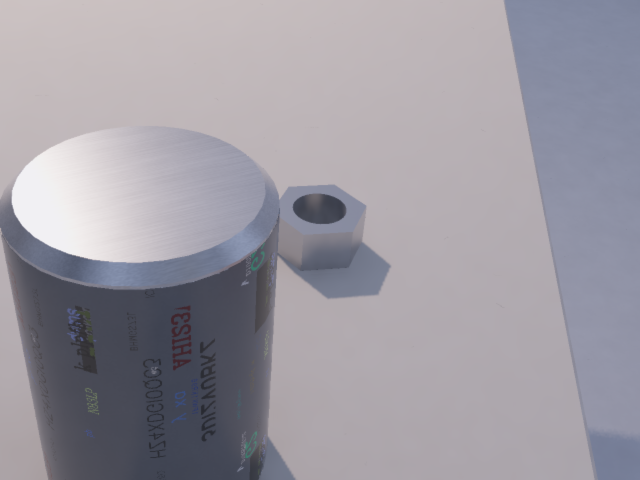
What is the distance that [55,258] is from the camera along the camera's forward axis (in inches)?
7.79

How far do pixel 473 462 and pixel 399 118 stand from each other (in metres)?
0.254

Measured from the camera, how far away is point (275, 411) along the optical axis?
12.08 inches

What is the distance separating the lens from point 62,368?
0.712ft

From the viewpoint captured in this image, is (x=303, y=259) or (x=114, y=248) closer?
(x=114, y=248)

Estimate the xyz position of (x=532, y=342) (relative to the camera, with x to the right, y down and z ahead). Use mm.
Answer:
(89, 43, 347)

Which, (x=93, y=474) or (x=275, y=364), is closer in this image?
(x=93, y=474)

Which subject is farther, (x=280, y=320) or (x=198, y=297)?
(x=280, y=320)

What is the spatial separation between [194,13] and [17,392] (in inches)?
14.70

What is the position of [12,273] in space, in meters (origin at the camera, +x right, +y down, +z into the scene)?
(-0.078, 0.009, 0.212)

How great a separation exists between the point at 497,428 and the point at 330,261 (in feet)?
0.355

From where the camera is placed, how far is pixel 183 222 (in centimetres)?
21.0

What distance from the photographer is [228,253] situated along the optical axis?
20.5 cm

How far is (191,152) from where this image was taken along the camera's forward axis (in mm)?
238

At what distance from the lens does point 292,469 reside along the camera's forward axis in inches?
11.27

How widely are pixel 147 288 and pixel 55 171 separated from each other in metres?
0.052

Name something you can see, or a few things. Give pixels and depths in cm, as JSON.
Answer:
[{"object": "nut", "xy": [320, 239], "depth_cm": 36.5}]

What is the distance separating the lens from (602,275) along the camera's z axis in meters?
1.856
